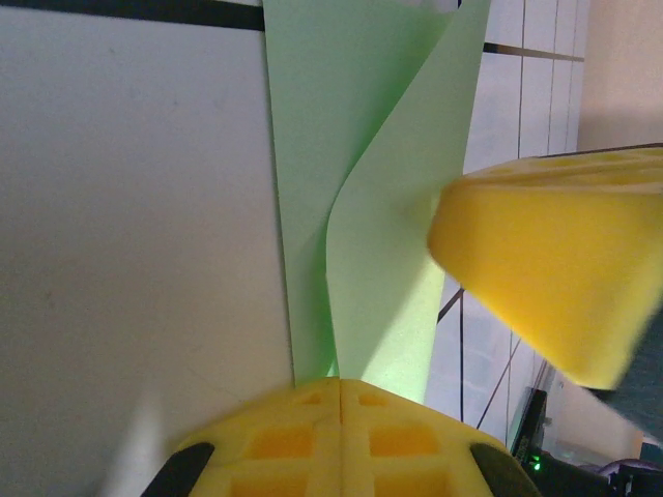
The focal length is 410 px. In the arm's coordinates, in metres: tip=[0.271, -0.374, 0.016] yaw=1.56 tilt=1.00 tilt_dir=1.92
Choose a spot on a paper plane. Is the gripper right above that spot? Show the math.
Paper plane: pixel (347, 155)
Going straight down, the gripper lands at: (309, 390)
Error right in the picture ≈ 0.013 m
Error up in the picture ≈ 0.055 m
Picture right, in the arm's axes = (cos(yaw), sin(yaw)) = (cos(1.56), sin(1.56)) = (0.011, 1.000)
Picture up, in the arm's axes = (-sin(yaw), cos(yaw)) = (-1.000, 0.011)
Move = error right × picture right + error up × picture up = 0.013 × (0.011, 1.000) + 0.055 × (-1.000, 0.011) = (-0.055, 0.014) m
Goal = tip + move = (0.271, -0.374) + (-0.055, 0.014) = (0.216, -0.360) m
Length of the move = √((-0.055)² + 0.014²) = 0.057 m
Lined up (within 0.02 m)? 0.057 ≥ 0.02, so no
